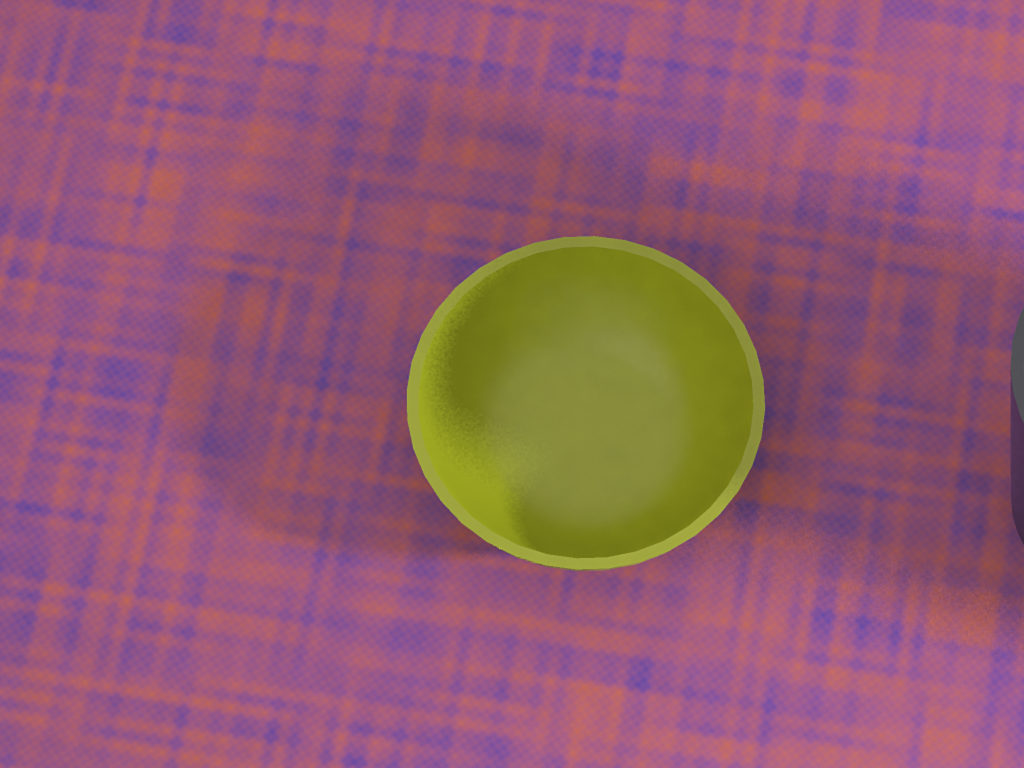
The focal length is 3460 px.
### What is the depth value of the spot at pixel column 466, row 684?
90.2 centimeters.

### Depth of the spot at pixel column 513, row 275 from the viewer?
91.7 centimeters.

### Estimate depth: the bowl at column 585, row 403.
92.6 centimeters.

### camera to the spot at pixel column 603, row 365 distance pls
93.0 centimeters.

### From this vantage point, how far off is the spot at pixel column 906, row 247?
94.6 centimeters.

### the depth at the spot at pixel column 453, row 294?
90.9 centimeters.

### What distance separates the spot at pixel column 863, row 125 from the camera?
96.0 centimeters.

